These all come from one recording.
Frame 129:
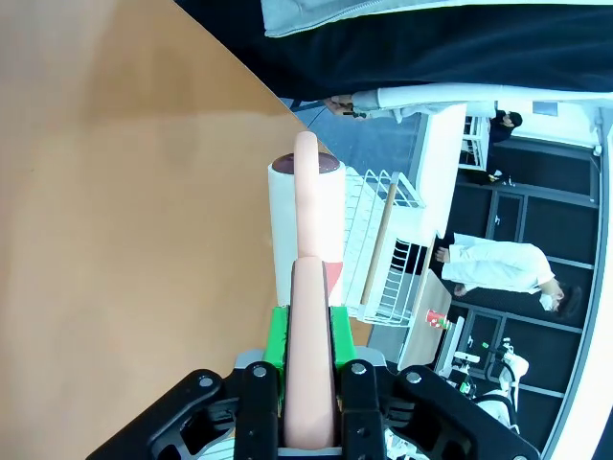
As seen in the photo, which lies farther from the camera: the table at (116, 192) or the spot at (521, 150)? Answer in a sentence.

I'd go with the spot at (521, 150).

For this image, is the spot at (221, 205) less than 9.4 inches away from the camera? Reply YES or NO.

NO

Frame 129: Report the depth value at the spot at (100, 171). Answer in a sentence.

Its depth is about 12.6 inches.

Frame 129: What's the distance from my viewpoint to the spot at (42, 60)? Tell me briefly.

Looks like 9.2 inches.

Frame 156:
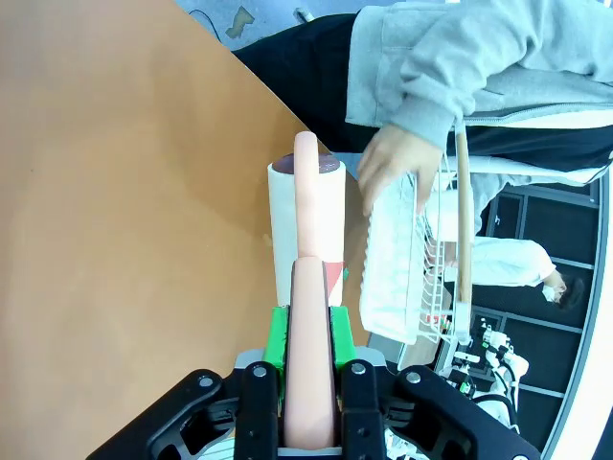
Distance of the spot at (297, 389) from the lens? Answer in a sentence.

It's about 4.0 inches away.

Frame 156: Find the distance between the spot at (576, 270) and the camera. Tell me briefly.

Close to 142.0 inches.

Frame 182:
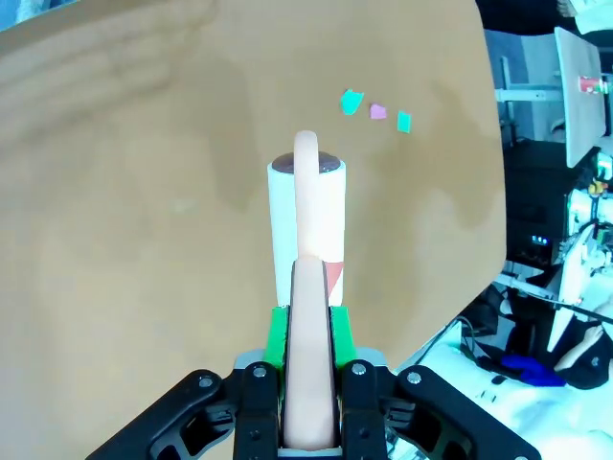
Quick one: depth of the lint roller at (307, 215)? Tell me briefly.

Looks like 5.6 inches.

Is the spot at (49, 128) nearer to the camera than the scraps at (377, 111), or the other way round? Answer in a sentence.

It looks like the spot at (49, 128) is nearer.

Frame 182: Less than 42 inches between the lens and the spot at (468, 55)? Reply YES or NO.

YES

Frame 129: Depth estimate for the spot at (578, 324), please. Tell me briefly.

Maybe 133.2 inches.

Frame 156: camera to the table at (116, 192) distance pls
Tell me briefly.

Depth: 13.4 inches.

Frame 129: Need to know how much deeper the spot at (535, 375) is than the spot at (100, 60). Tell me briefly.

127.9 inches, approximately.

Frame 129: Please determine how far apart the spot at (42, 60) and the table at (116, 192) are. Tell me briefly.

Somewhere around 6.6 inches.

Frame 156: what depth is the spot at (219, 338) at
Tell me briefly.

20.1 inches.

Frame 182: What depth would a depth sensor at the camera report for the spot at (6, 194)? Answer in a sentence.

The spot at (6, 194) sits about 8.4 inches away.

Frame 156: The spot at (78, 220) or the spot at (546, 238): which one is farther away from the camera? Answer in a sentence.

The spot at (546, 238) sits farther back.

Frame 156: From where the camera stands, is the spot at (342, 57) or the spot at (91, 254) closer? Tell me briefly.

The spot at (91, 254), I think.

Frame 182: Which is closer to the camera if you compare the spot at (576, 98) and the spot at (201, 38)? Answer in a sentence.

That's the spot at (201, 38).

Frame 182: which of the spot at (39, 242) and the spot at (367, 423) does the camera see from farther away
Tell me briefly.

The spot at (39, 242), I'd say.

